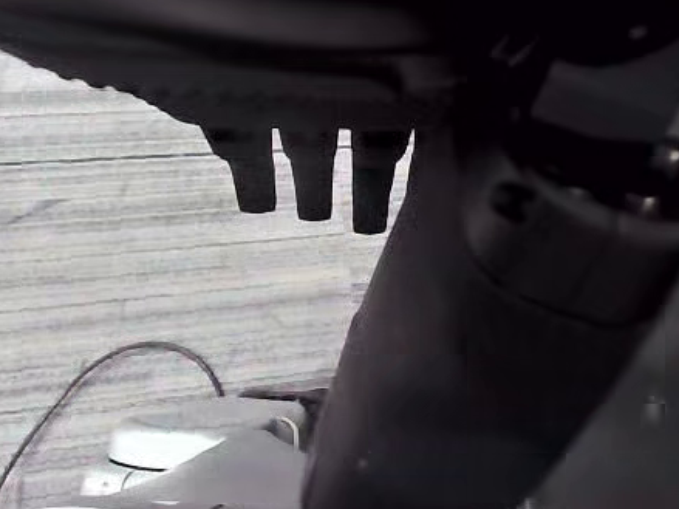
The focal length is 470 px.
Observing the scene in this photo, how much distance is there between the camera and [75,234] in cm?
64.5

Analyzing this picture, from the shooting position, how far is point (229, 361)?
59.9cm

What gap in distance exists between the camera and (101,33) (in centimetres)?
6.6

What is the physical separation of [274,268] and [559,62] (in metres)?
0.595

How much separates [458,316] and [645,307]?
0.033m

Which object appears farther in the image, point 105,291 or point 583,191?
point 105,291

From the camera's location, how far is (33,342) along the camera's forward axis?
596 millimetres

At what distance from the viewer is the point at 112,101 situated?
0.724m

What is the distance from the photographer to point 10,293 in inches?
24.22

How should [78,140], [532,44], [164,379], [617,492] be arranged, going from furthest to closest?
[78,140] → [164,379] → [617,492] → [532,44]

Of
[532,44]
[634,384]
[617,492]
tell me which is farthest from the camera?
[617,492]

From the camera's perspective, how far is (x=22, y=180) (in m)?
0.670

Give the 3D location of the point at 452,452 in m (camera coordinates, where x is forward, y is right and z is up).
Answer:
(0.085, 0.021, -0.036)

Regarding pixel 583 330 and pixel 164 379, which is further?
pixel 164 379

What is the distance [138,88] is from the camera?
7.5 cm

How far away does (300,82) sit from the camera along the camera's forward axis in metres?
0.059

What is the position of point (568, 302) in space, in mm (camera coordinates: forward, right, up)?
(75, 38, -8)

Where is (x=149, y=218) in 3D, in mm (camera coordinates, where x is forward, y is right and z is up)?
(658, -263, 49)

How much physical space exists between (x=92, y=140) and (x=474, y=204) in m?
0.756

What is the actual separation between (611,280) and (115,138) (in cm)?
75.2

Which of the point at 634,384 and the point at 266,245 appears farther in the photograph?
the point at 266,245

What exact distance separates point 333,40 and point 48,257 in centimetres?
68.6

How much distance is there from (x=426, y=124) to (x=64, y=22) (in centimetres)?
5.2
